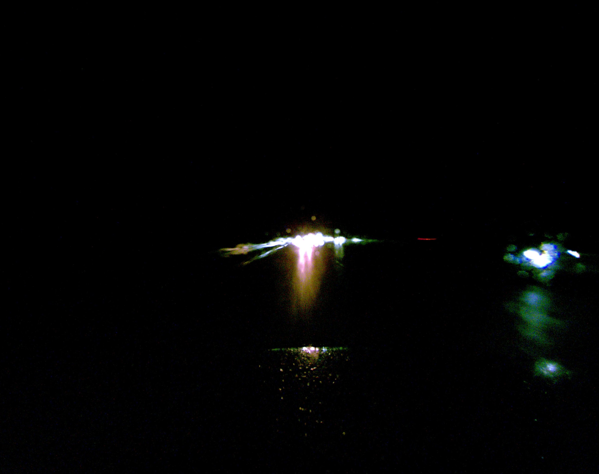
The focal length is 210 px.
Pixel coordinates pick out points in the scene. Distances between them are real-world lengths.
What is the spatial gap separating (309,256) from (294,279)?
9850 millimetres

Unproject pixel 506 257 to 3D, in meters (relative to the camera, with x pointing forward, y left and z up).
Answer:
(8.47, -8.29, -0.72)

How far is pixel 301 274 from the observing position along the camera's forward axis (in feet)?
30.9

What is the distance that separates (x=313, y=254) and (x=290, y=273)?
381 inches

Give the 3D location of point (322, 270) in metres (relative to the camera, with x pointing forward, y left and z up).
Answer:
(10.33, -1.07, -1.55)

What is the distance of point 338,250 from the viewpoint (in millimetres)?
23879

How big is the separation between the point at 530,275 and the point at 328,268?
25.3ft

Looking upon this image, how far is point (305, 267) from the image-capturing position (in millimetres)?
11794

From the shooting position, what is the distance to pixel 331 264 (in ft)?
41.4

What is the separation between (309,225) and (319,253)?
1759cm

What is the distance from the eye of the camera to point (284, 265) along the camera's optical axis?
12.7 metres

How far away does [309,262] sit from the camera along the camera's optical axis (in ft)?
45.3

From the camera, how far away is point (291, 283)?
776cm

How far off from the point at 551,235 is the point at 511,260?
1718 inches

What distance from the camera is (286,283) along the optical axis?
7732mm

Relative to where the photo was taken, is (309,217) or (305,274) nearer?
(309,217)

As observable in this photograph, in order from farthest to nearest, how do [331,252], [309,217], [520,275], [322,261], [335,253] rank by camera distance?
[331,252], [335,253], [322,261], [520,275], [309,217]

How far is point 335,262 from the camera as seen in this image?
13462mm

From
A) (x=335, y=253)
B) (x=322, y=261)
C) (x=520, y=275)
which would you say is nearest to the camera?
(x=520, y=275)

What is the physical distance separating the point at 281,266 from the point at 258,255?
900 centimetres

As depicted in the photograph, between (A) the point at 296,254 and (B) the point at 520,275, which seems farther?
(A) the point at 296,254

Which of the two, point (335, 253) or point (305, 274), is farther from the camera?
point (335, 253)

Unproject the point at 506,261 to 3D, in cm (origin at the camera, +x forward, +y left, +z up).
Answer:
(827, -809, -86)
